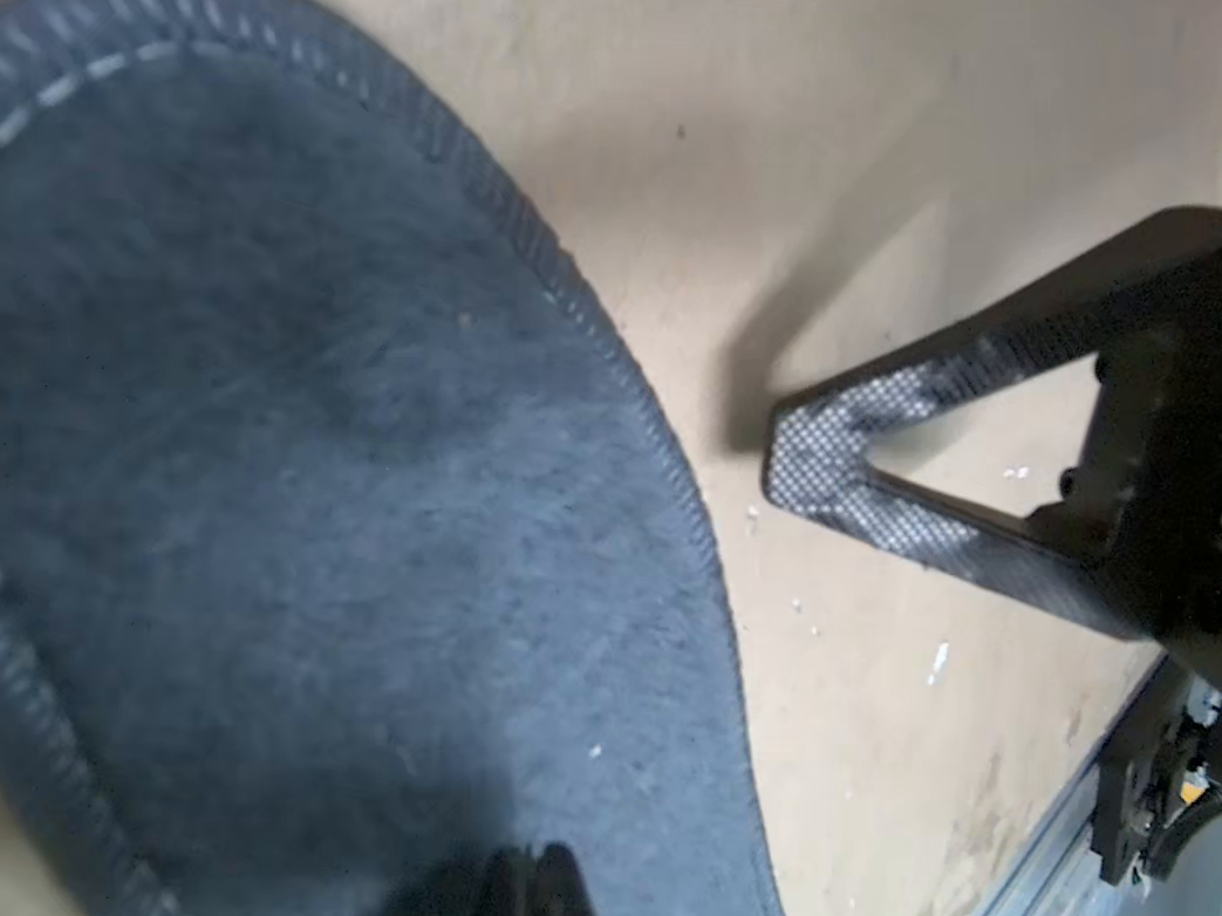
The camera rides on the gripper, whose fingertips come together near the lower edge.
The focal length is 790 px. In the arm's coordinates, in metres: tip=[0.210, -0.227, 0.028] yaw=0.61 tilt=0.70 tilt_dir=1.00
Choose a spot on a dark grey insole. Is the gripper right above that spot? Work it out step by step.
Dark grey insole: at (275, 480)
Going straight down, the gripper lands at: (495, 833)
Gap right in the image ~ -0.025 m
Gap up in the image ~ 0.049 m
Image right, in the arm's axes = (cos(yaw), sin(yaw)) = (cos(0.61), sin(0.61)) = (0.820, 0.573)
Image up, in the arm's axes = (-sin(yaw), cos(yaw)) = (-0.573, 0.820)
Move = gap right * image right + gap up * image up = -0.025 * (0.820, 0.573) + 0.049 * (-0.573, 0.820) = (-0.049, 0.026) m
Goal = tip + move = (0.210, -0.227) + (-0.049, 0.026) = (0.161, -0.201) m
Length of the move = sqrt((-0.049)**2 + 0.026**2) = 0.055 m
Lined up (within 0.02 m)? 0.055 >= 0.02, so no
